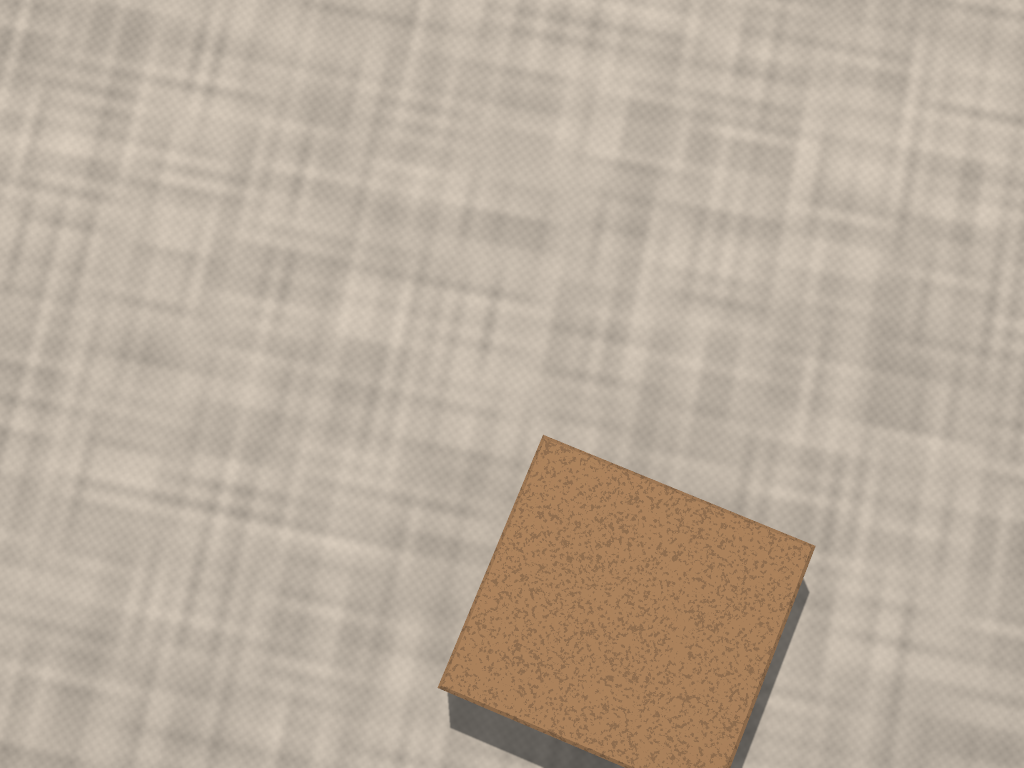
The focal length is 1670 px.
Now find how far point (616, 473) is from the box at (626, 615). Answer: 3.0 centimeters
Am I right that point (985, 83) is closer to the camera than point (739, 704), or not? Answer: No
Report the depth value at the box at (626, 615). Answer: 34.9 centimeters
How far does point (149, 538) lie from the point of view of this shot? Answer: 38.7 centimeters
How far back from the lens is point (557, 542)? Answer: 35.3 centimeters
